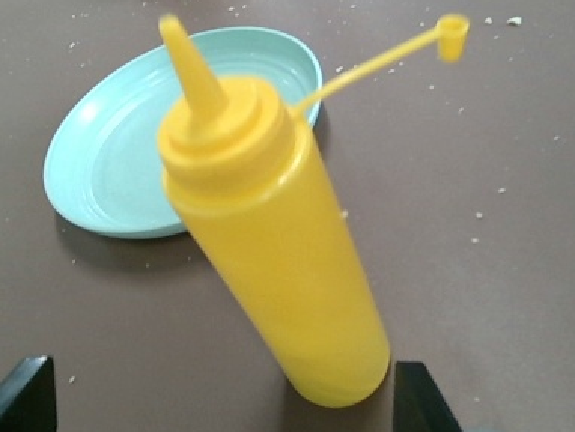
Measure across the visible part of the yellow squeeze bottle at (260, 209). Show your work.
Actual span ≈ 4.7 cm
Edge pixels: (187, 227), (335, 192)
Span in the image = √((335 - 187)² + (227 - 192)²) = 152 px
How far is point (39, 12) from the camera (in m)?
0.670
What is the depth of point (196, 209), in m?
0.162
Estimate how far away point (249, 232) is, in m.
0.164
